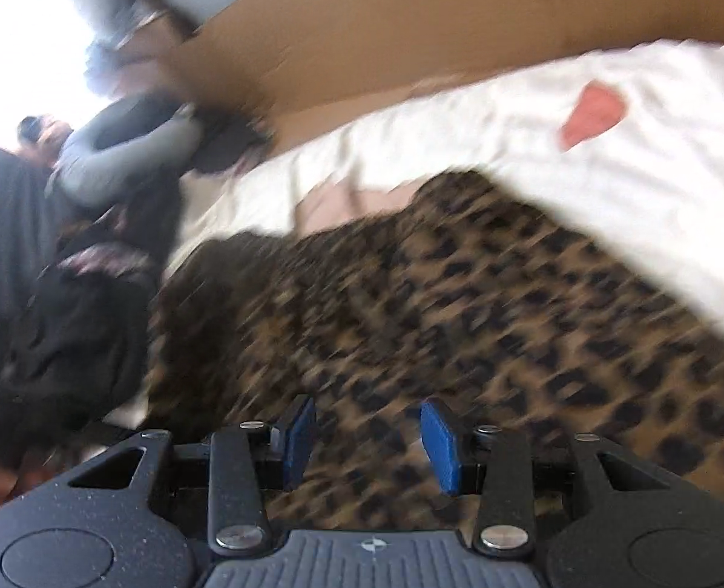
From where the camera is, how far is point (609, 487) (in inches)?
2.54

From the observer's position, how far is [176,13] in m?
0.582

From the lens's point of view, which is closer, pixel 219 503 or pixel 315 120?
pixel 219 503

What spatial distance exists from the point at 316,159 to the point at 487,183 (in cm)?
24.8

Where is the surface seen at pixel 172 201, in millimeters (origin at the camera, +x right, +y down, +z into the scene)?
(-265, -129, 589)

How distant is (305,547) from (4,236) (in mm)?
824

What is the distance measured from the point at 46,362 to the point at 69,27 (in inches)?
22.18

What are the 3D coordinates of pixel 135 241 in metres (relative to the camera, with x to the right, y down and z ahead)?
(-0.319, -0.075, 0.584)

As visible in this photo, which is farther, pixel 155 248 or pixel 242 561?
pixel 155 248

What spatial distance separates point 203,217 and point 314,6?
314mm

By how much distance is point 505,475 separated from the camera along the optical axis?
0.074m

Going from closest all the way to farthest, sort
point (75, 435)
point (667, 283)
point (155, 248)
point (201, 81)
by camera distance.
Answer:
point (667, 283)
point (75, 435)
point (155, 248)
point (201, 81)

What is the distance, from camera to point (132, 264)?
1.846ft

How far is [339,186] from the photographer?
449 mm

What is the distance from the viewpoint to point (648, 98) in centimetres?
27.6

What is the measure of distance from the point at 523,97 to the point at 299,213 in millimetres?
250

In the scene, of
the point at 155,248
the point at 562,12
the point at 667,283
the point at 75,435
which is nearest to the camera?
the point at 667,283

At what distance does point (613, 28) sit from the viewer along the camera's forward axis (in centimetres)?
30.9

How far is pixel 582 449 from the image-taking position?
3.16 inches

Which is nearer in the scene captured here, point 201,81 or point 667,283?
point 667,283

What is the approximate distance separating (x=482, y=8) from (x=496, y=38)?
37 mm

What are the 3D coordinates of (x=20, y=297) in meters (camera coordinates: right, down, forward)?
(-0.583, 0.004, 0.616)

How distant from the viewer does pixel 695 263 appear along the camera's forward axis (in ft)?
0.676
